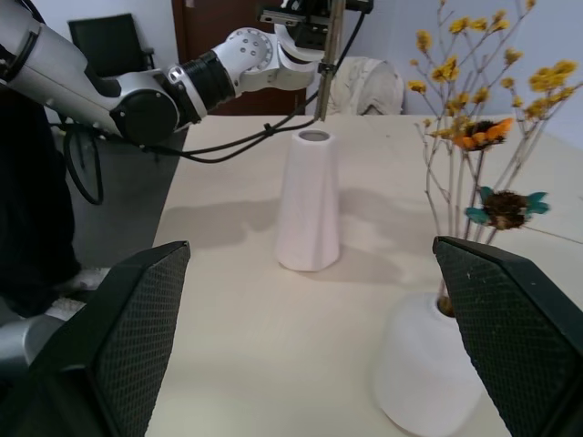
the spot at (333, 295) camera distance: 390 millimetres
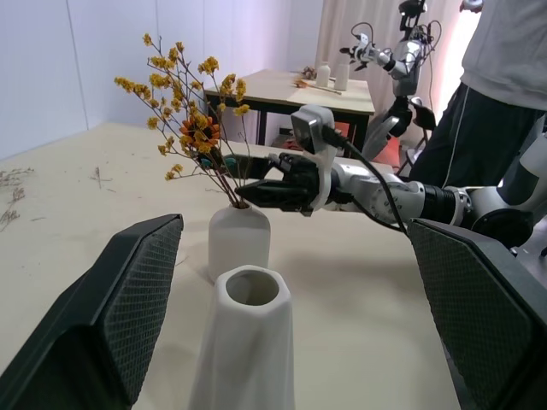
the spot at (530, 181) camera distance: 376 millimetres
